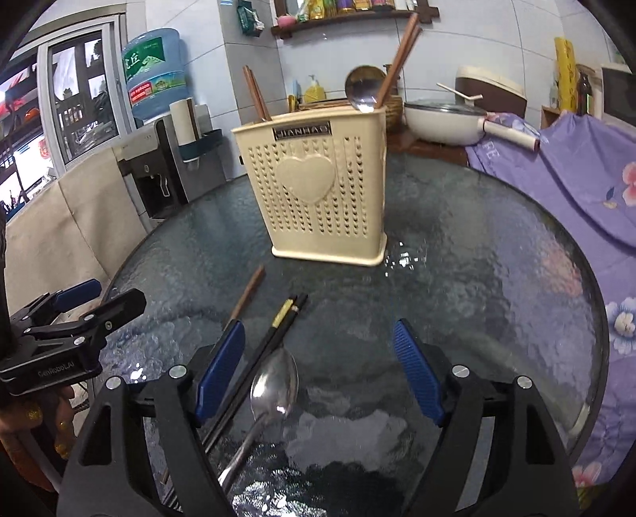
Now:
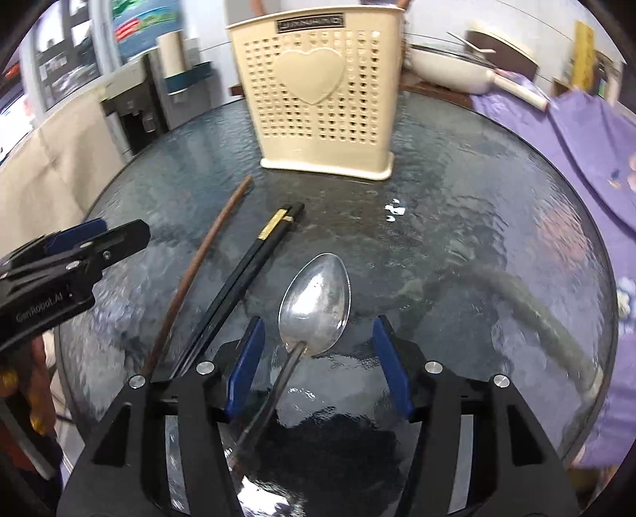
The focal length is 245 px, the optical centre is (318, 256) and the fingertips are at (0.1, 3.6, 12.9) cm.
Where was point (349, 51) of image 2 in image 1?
[337, 157]
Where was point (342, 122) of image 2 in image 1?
[337, 218]
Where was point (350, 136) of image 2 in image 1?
[345, 230]
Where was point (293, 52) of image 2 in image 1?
[290, 159]
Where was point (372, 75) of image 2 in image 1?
[359, 177]
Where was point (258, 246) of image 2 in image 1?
[272, 333]
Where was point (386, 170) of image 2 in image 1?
[379, 255]
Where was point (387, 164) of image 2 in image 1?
[380, 249]
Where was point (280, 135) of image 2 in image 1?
[286, 229]
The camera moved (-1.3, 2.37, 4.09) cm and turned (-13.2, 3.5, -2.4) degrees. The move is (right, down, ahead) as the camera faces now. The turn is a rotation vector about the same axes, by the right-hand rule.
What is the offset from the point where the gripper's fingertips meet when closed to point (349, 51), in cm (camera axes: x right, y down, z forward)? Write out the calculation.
Match in image 1: (337, 157)
Lens distortion: too large to triangulate
Depth ≈ 13.2 cm
Right of the camera ≈ 2.3 cm
Down from the camera ≈ -15.1 cm
From the fingertips = (right, down, depth) - fingertips = (2.3, -15.1, 13.2) - (0.1, 3.6, 12.9) = (2.2, -18.7, 0.3) cm
If I closed now, would that point be between the fingertips? no
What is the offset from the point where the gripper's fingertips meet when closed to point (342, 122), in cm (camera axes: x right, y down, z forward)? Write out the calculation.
Match in image 1: (337, 218)
Lens distortion: too large to triangulate
Depth ≈ 18.7 cm
Right of the camera ≈ 2.1 cm
Down from the camera ≈ -11.5 cm
From the fingertips = (right, down, depth) - fingertips = (2.1, -11.5, 18.7) - (0.1, 3.6, 12.9) = (2.0, -15.1, 5.8) cm
If I closed now, would that point be between the fingertips? no
